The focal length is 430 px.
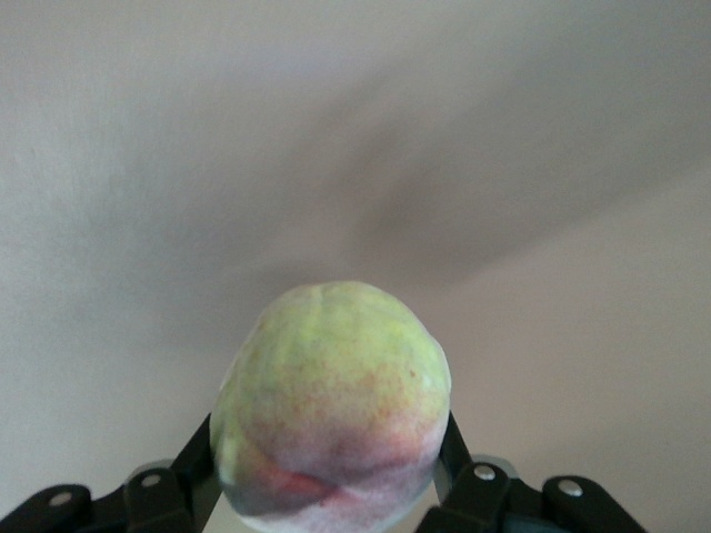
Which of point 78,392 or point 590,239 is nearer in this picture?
point 590,239

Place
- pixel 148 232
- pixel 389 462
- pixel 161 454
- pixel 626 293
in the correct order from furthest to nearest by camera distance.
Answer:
pixel 161 454, pixel 626 293, pixel 148 232, pixel 389 462

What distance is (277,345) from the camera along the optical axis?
117mm

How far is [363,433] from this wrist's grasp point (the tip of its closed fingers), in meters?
0.06

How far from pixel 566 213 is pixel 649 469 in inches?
9.94

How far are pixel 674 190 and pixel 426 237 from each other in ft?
0.43

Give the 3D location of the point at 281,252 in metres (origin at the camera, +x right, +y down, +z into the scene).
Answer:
(-0.040, -0.008, 0.228)

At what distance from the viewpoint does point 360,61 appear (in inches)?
7.23

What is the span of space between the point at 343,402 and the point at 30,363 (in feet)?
0.80

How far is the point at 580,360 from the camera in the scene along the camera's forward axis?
27.7 cm

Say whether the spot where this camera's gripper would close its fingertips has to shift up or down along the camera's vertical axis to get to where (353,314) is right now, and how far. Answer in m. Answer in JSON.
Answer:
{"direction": "up", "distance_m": 0.047}

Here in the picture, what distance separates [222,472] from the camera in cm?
11.8

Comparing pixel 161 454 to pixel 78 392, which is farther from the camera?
pixel 161 454

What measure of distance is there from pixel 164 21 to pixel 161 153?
0.181 feet

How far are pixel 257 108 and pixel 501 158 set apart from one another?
0.12 meters

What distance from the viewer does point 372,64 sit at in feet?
0.60

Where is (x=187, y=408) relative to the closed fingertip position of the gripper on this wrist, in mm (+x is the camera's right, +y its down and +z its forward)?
(-102, 32, 118)

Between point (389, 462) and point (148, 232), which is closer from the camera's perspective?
point (389, 462)

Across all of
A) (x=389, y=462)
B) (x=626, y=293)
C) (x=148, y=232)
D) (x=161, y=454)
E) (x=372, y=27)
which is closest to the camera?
(x=389, y=462)

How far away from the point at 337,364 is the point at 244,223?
0.13 m

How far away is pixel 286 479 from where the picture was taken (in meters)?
0.11

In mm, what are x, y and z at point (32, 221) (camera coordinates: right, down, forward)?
(-163, -23, 213)

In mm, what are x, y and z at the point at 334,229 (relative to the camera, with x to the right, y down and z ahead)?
(-12, -20, 223)

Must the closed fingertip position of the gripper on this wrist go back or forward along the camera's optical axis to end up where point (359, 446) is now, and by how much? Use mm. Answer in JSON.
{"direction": "back", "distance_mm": 54}

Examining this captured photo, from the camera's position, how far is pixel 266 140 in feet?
0.65

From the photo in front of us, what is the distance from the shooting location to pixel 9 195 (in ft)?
0.68

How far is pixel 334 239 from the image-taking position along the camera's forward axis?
8.89 inches
